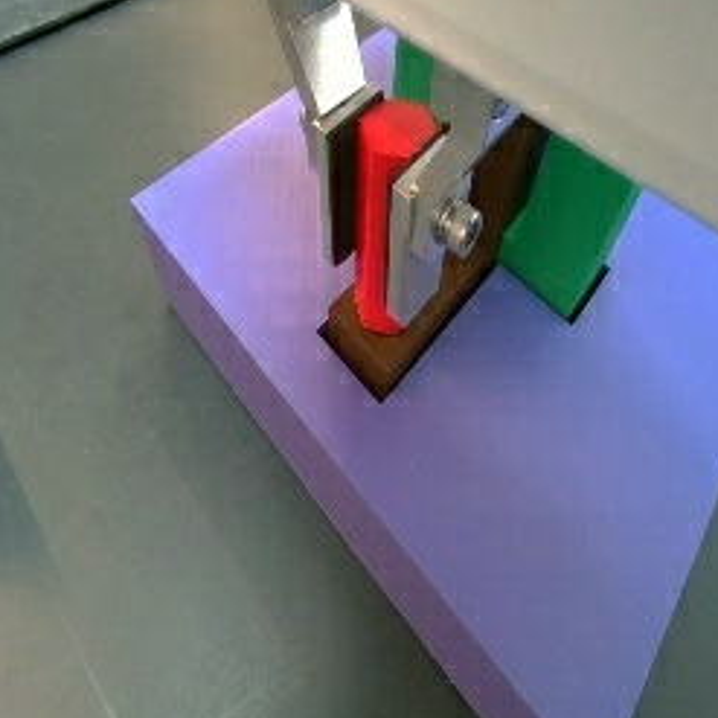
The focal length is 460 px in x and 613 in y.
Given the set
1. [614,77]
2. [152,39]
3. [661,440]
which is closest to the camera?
[614,77]

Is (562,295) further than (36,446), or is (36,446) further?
(36,446)

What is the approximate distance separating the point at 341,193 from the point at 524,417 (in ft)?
0.285

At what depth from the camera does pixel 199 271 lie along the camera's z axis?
183 mm

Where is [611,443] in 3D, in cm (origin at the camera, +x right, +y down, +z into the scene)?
(8.9, 2.2, 15.9)

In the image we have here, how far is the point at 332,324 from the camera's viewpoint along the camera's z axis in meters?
0.168

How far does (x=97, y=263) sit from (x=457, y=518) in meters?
0.223

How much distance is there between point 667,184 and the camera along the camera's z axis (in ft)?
0.203

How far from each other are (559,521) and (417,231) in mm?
85

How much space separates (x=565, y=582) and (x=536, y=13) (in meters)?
0.121

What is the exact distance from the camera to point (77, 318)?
0.773ft

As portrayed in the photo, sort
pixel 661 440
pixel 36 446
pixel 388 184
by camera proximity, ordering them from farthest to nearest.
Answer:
pixel 36 446 > pixel 661 440 > pixel 388 184

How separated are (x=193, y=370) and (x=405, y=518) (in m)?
0.132

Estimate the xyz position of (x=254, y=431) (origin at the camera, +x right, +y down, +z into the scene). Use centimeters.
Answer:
(-4.9, 2.6, 21.3)

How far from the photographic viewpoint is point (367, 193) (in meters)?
0.132

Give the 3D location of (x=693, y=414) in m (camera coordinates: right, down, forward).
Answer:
(0.122, 0.015, 0.166)

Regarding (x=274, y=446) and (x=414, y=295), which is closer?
(x=414, y=295)

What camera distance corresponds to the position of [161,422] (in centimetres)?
21.3

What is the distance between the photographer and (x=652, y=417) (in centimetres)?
16.4

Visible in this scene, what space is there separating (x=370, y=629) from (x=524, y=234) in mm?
132

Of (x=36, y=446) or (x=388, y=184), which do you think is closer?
(x=388, y=184)

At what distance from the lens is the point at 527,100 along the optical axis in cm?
7.1

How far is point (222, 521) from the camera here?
19.4cm
